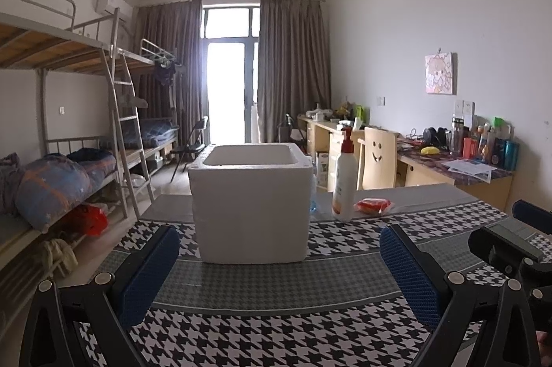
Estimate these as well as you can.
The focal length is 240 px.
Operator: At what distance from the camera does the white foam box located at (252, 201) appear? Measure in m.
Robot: Approximately 0.324 m.
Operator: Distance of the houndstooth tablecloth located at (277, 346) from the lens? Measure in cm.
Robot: The depth is 20.2 cm.
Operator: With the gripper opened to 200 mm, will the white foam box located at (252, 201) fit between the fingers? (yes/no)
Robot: yes
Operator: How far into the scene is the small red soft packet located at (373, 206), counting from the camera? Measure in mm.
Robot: Roughly 515 mm from the viewpoint.
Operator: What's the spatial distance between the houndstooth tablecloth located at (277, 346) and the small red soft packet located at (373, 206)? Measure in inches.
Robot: roughly 15.4 in
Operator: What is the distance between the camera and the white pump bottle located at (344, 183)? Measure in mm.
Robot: 480 mm.
